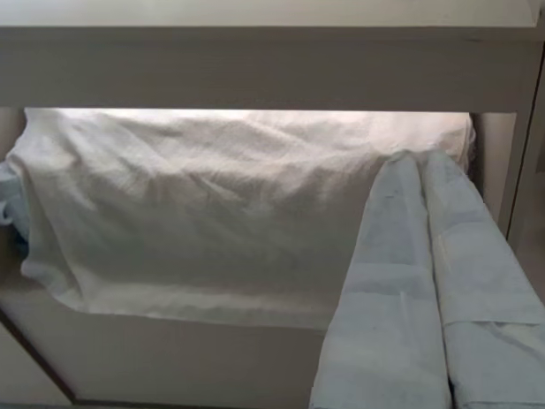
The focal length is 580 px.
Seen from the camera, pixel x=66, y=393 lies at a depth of 126.6 cm.
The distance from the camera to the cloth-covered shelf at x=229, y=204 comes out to 91.9 cm.
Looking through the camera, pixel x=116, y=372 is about 118.6 cm away.
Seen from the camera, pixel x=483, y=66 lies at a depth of 54.9 cm.
